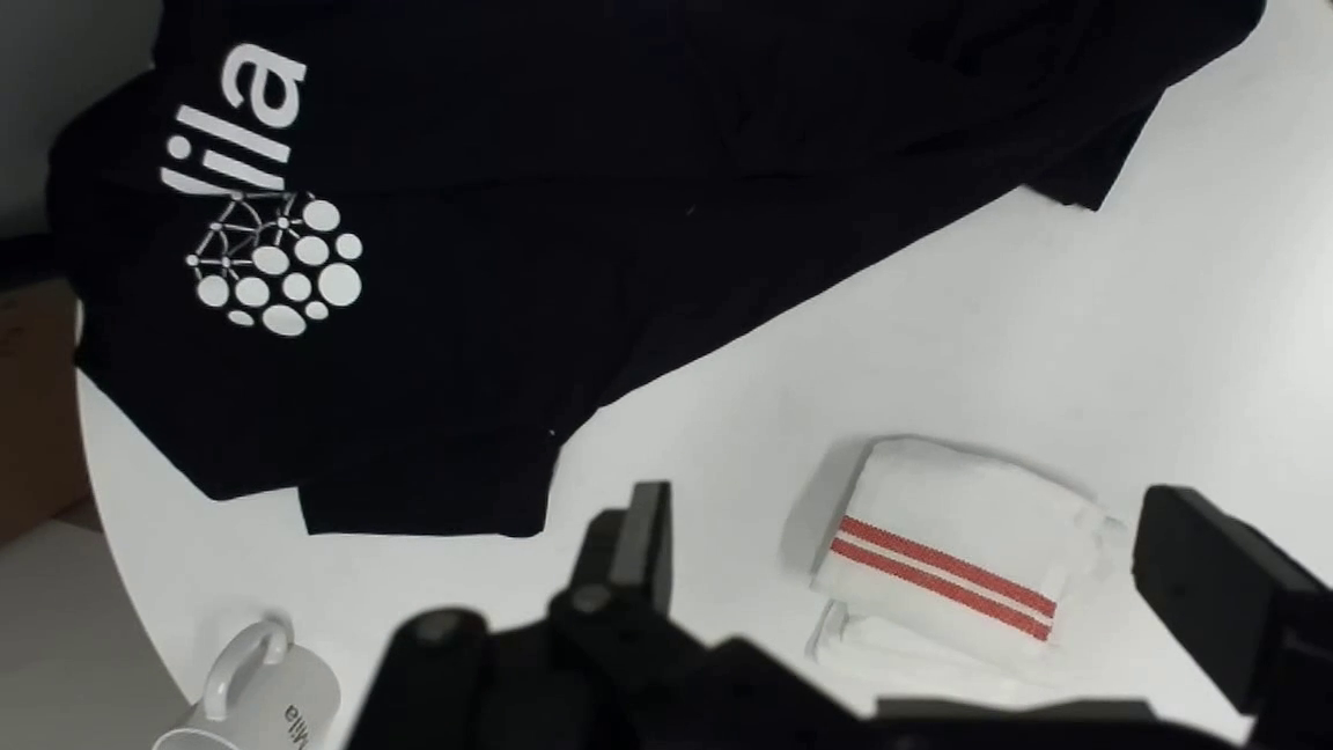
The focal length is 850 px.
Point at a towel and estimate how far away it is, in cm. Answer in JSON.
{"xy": [974, 553], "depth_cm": 51.8}
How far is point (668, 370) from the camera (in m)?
0.529
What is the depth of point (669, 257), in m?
0.491
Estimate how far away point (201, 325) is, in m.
0.541
